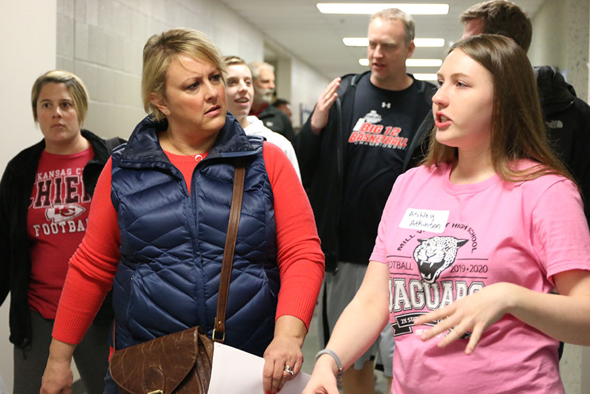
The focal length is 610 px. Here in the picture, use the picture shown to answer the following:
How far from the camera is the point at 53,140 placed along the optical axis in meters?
2.66

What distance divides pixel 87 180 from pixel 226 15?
604cm

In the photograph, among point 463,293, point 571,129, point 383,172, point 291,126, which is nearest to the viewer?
point 463,293

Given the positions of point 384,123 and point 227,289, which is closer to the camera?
point 227,289

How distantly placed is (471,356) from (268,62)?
12.4 meters

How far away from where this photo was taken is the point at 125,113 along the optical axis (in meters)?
5.21

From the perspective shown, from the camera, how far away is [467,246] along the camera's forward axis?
126 centimetres

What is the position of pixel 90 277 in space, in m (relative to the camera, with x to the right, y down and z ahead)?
(-0.59, 0.23, 1.77)

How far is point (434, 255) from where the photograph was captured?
1.29 metres

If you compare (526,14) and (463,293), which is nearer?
(463,293)

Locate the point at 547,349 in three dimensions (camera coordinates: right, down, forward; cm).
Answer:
(50, 30, 122)

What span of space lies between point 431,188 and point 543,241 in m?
0.31

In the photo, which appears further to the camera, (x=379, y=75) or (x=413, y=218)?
(x=379, y=75)

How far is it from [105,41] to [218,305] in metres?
3.77

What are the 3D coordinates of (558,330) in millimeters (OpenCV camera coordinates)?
(495, 251, 1150)

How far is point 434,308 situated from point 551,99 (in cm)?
128

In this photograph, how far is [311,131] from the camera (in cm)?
286

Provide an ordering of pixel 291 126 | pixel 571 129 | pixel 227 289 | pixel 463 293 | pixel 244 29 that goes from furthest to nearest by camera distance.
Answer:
pixel 244 29 → pixel 291 126 → pixel 571 129 → pixel 227 289 → pixel 463 293

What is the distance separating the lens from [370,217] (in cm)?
276

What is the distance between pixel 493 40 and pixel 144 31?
15.4 feet

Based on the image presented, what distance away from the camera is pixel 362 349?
1.37 metres

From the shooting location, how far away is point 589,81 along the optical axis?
2.77 meters

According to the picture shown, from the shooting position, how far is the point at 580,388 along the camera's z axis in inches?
114
